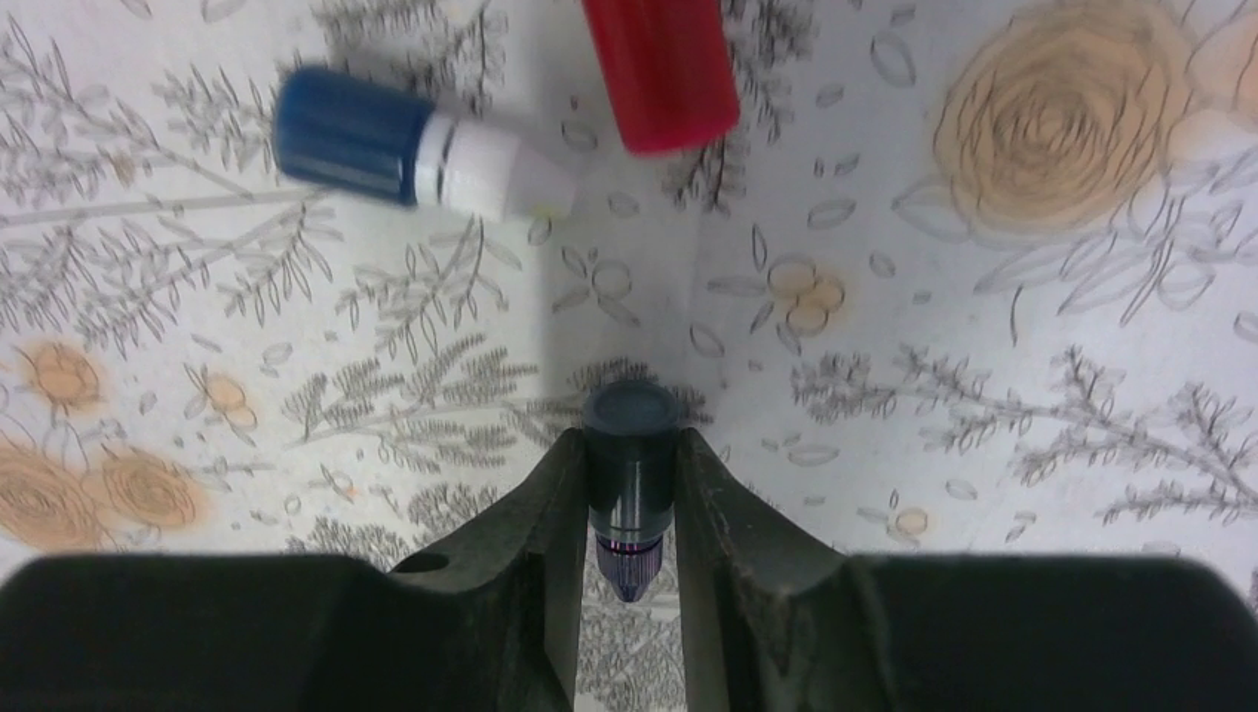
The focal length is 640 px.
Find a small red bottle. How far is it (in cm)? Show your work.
Location: (662, 48)
Opposite edges: (605, 80), (729, 54)
Size in pixels = sqrt((729 - 605)**2 + (80 - 54)**2) = 127 px
Physical size ~ 2.0 cm
Depth = focal length * physical size / size in pixels = 640 * 2.0 / 127 = 10.1 cm
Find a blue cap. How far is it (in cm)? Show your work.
Location: (352, 122)
Opposite edges: (274, 114), (417, 149)
Size in pixels = sqrt((417 - 274)**2 + (149 - 114)**2) = 147 px
Physical size ~ 2.3 cm
Depth = focal length * physical size / size in pixels = 640 * 2.3 / 147 = 10.0 cm
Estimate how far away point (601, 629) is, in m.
0.190
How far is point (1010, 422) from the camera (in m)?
0.140
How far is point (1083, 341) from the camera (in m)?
0.129
